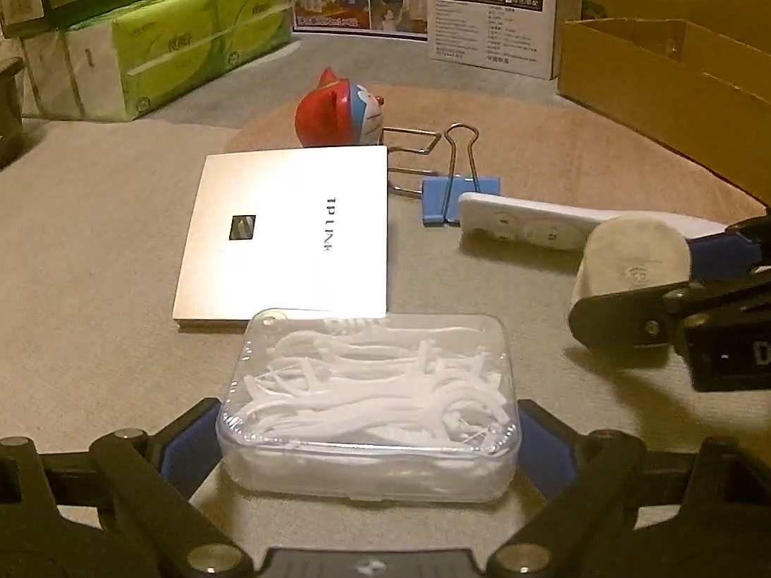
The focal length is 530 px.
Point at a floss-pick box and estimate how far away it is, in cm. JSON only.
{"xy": [368, 397], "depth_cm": 14.0}
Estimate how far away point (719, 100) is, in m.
0.278
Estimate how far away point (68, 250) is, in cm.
26.5
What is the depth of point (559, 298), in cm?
21.9
